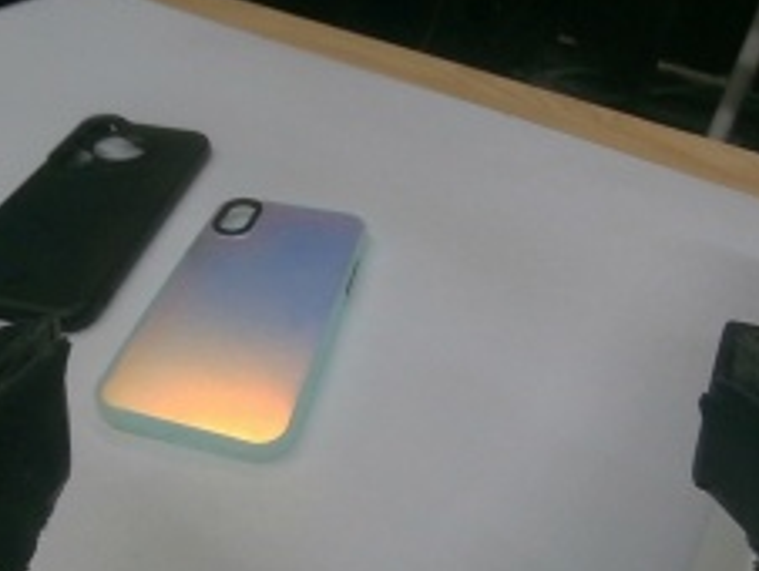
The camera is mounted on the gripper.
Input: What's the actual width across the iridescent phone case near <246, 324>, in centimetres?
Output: Roughly 7.5 centimetres
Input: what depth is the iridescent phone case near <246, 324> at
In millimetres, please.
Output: Roughly 292 millimetres
